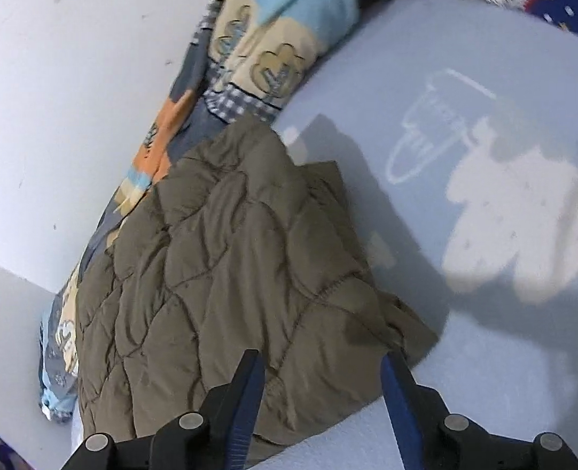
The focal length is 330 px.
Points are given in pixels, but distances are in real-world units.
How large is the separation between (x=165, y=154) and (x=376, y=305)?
1.734ft

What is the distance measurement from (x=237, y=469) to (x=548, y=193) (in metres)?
0.21

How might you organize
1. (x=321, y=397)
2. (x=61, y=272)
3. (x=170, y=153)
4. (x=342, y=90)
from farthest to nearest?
(x=61, y=272) > (x=170, y=153) > (x=342, y=90) > (x=321, y=397)

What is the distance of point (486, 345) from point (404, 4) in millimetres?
509

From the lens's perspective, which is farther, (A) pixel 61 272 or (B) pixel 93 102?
(A) pixel 61 272

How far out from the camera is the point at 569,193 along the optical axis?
141 millimetres

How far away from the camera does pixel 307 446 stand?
0.20 metres

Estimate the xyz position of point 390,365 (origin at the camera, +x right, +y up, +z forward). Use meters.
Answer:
(0.034, -0.043, 0.100)

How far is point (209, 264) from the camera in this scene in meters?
0.23

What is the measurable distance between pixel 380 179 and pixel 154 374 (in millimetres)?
235

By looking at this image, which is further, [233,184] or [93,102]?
[93,102]

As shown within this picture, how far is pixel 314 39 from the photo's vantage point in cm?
43.1

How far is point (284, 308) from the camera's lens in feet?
0.56

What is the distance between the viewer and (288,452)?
21.0cm

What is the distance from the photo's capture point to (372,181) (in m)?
0.27

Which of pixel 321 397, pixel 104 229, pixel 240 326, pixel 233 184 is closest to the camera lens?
pixel 321 397

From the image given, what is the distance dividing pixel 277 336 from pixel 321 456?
0.10 meters

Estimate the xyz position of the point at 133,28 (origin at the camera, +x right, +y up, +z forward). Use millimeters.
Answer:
(-452, 599, 726)

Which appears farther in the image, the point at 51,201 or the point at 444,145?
the point at 51,201

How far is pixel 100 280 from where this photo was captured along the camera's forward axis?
334 mm

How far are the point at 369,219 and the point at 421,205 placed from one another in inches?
1.83

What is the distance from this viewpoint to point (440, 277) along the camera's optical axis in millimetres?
186

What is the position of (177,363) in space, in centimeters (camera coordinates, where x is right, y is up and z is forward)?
(-7.9, -8.5, 20.5)
